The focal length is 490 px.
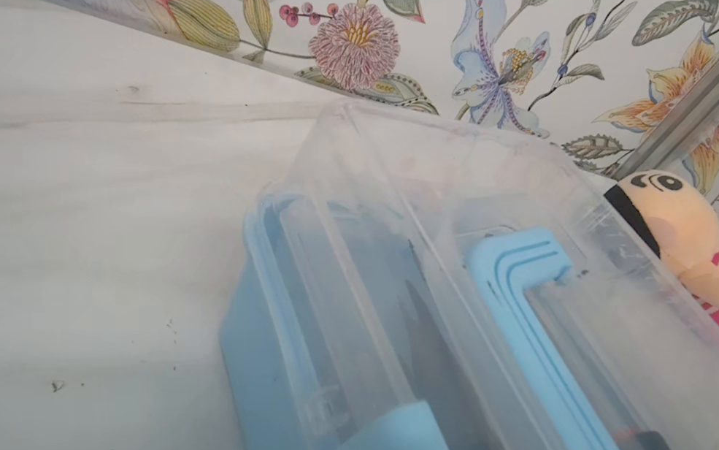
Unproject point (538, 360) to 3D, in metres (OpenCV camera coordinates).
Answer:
(0.046, 0.032, 0.126)

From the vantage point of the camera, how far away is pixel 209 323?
23.6 centimetres

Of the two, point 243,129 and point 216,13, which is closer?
point 243,129

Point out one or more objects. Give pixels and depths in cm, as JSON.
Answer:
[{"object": "pink plush doll", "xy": [688, 261], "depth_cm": 43.1}]

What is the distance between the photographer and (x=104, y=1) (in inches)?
15.86

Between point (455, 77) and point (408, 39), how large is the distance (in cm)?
7.6

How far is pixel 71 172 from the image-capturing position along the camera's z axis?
0.260 m

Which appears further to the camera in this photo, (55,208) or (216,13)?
(216,13)

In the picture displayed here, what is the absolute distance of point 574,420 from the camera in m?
0.118

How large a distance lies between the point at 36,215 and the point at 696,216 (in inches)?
19.16

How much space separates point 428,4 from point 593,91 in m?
0.259

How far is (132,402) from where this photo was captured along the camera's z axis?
0.198m

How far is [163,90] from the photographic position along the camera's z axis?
0.343 meters

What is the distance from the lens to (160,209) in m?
0.271

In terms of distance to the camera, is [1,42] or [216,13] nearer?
[1,42]

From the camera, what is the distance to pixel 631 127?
0.662 m

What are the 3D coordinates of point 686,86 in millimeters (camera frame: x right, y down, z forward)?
(429, -170, 635)

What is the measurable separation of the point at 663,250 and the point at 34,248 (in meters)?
0.460
